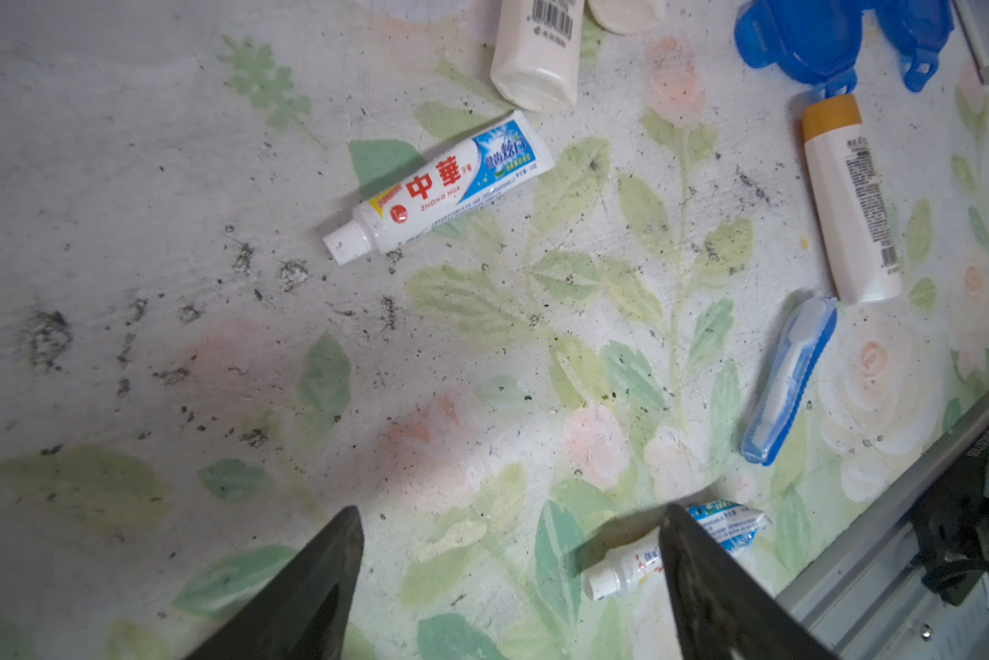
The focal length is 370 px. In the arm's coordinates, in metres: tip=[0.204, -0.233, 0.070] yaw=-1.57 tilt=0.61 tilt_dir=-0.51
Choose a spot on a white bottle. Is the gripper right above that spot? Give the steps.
White bottle: pixel (859, 241)
Going straight down, the gripper lands at: (468, 456)
Offset right in the image ≈ 0.233 m
Offset up in the image ≈ 0.100 m
Image right, in the arm's axes = (cos(yaw), sin(yaw)) = (cos(-1.57), sin(-1.57)) = (0.001, -1.000)
Image up, in the arm's axes = (-sin(yaw), cos(yaw)) = (1.000, 0.001)
Move = offset right · image right + offset up · image up = 0.233 · (0.001, -1.000) + 0.100 · (1.000, 0.001) = (0.100, -0.233) m
New position = tip + move = (0.204, -0.233) + (0.100, -0.233) = (0.304, -0.466) m
Distance to move = √(0.100² + (-0.233)²) = 0.254 m
Lined up (within 0.02 m)? 0.254 ≥ 0.02, so no
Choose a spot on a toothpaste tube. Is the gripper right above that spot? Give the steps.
Toothpaste tube: pixel (492, 161)
Going straight down, the gripper lands at: (468, 456)
Offset right in the image ≈ 0.009 m
Offset up in the image ≈ 0.116 m
Image right, in the arm's axes = (cos(yaw), sin(yaw)) = (cos(-1.57), sin(-1.57)) = (0.001, -1.000)
Image up, in the arm's axes = (-sin(yaw), cos(yaw)) = (1.000, 0.001)
Move = offset right · image right + offset up · image up = 0.009 · (0.001, -1.000) + 0.116 · (1.000, 0.001) = (0.116, -0.009) m
New position = tip + move = (0.204, -0.233) + (0.116, -0.009) = (0.320, -0.242) m
Distance to move = √(0.116² + (-0.009)²) = 0.116 m
Lined up (within 0.02 m)? 0.116 ≥ 0.02, so no
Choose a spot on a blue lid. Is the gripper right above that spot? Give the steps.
Blue lid: pixel (804, 35)
Going straight down, the gripper lands at: (468, 456)
Offset right in the image ≈ 0.215 m
Offset up in the image ≈ 0.225 m
Image right, in the arm's axes = (cos(yaw), sin(yaw)) = (cos(-1.57), sin(-1.57)) = (0.001, -1.000)
Image up, in the arm's axes = (-sin(yaw), cos(yaw)) = (1.000, 0.001)
Move = offset right · image right + offset up · image up = 0.215 · (0.001, -1.000) + 0.225 · (1.000, 0.001) = (0.225, -0.215) m
New position = tip + move = (0.204, -0.233) + (0.225, -0.215) = (0.429, -0.448) m
Distance to move = √(0.225² + (-0.215)²) = 0.311 m
Lined up (within 0.02 m)? 0.311 ≥ 0.02, so no
